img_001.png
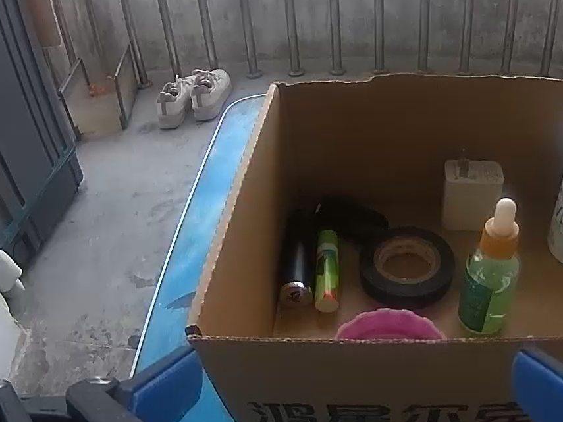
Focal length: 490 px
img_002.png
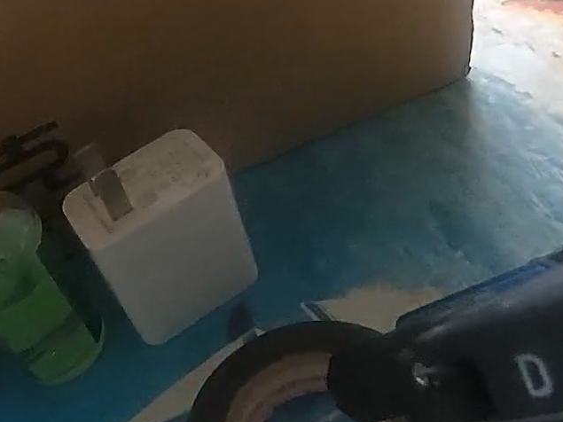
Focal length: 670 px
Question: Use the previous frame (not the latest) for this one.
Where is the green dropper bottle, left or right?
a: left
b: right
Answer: b

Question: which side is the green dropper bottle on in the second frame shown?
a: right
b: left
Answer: b

